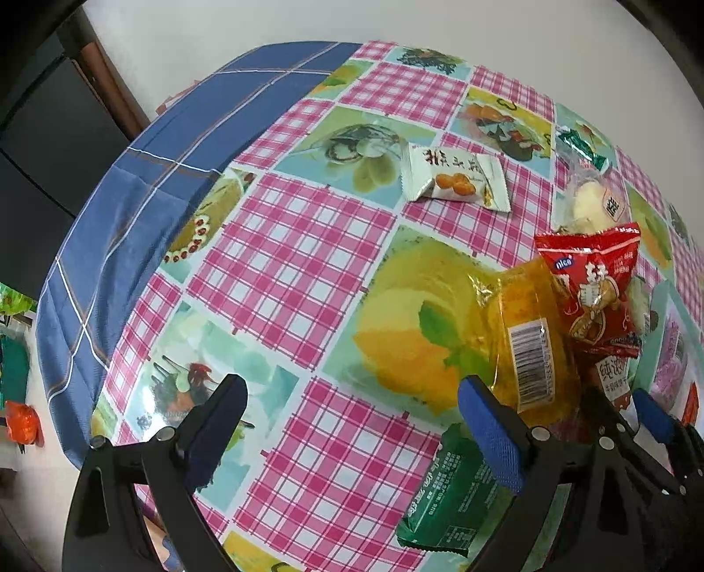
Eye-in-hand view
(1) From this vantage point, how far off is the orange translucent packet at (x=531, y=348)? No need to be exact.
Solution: 122 mm.
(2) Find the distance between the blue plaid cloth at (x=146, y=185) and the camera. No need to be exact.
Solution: 235 mm.
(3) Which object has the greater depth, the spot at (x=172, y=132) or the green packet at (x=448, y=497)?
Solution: The farther one is the spot at (x=172, y=132).
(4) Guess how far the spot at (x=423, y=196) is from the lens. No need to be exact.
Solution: Somewhere near 196 mm.
